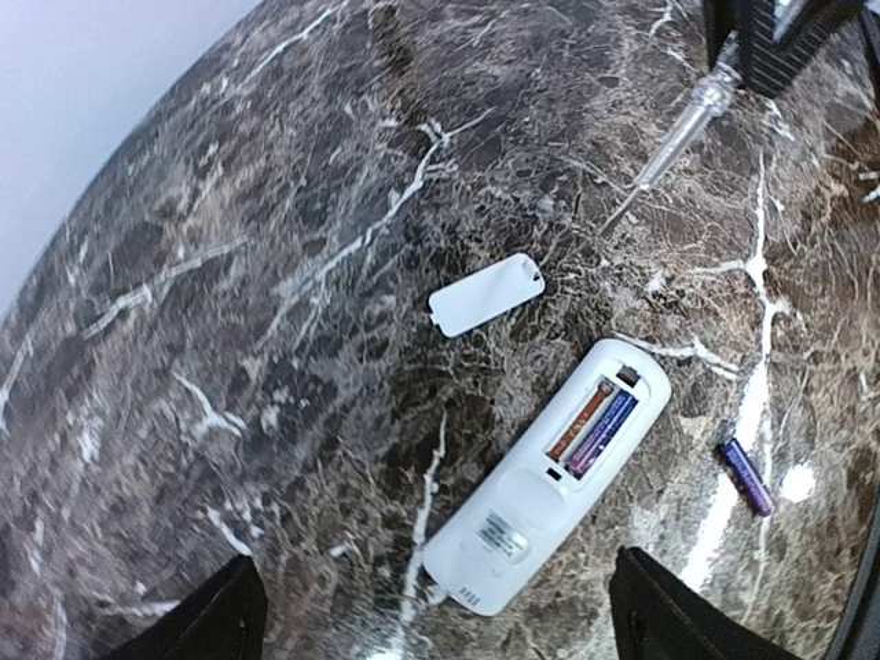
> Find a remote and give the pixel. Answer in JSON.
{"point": [550, 502]}
